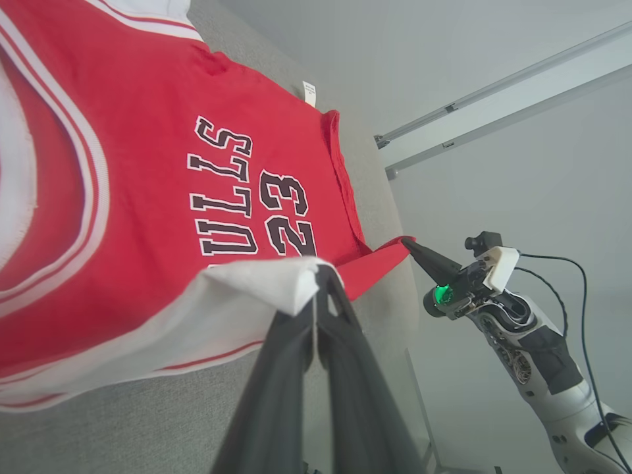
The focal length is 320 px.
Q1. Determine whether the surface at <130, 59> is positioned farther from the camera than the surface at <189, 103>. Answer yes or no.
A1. no

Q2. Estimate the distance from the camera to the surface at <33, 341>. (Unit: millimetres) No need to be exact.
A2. 142mm

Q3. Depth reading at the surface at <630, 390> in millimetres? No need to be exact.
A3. 836mm

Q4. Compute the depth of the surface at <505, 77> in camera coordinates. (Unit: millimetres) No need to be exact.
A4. 1042mm

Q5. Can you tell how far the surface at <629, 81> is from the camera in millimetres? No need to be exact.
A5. 837mm

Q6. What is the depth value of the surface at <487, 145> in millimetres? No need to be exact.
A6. 1034mm

